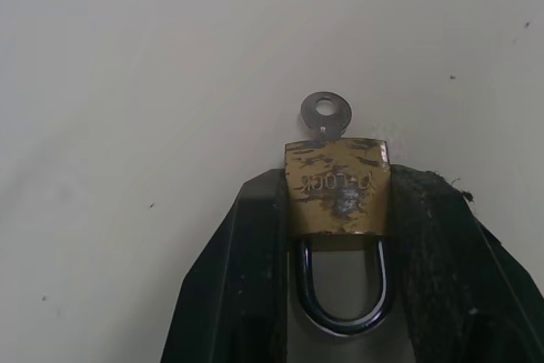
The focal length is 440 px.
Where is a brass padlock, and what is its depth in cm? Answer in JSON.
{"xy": [336, 177], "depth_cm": 9.1}
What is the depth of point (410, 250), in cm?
7.8
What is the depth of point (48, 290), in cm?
9.5
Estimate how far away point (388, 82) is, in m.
0.119
